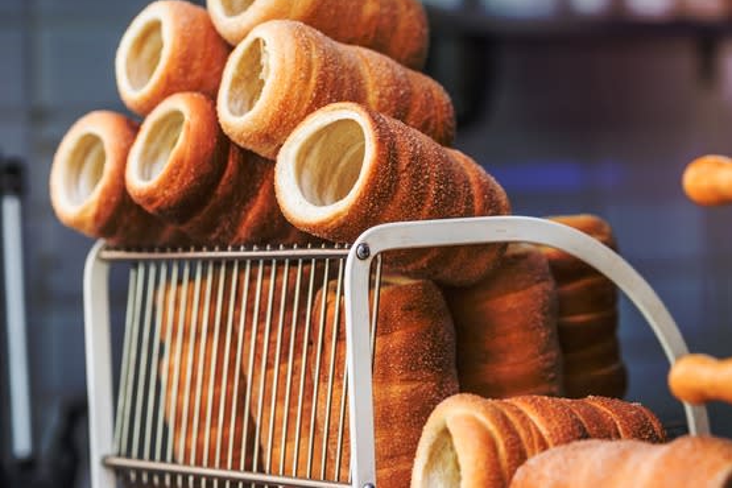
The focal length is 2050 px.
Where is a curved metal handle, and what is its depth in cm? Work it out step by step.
Position in the image: (508, 234)
Edges: (350, 252), (666, 307)
Size in pixels = sqrt((666 - 350)^2 + (307 - 252)^2) = 321 px
Actual size ≈ 23.2 cm
Distance = focal length * actual size / size in pixels = 2050 * 23.2 / 321 = 148.2 cm
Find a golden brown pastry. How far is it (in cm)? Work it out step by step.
Position in the image: (318, 82)
Edges: (223, 79), (447, 95)
Size in pixels = sqrt((447 - 223)^2 + (95 - 79)^2) = 225 px
Actual size ≈ 16.3 cm
Distance = focal length * actual size / size in pixels = 2050 * 16.3 / 225 = 148.5 cm
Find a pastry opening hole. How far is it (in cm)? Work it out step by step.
Position in the image: (330, 162)
Edges: (310, 202), (352, 119)
Size in pixels = sqrt((352 - 310)^2 + (202 - 119)^2) = 93 px
Actual size ≈ 6.6 cm
Distance = focal length * actual size / size in pixels = 2050 * 6.6 / 93 = 145.5 cm
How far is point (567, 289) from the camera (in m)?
1.67
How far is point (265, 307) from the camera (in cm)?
155.0
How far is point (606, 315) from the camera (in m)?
1.70
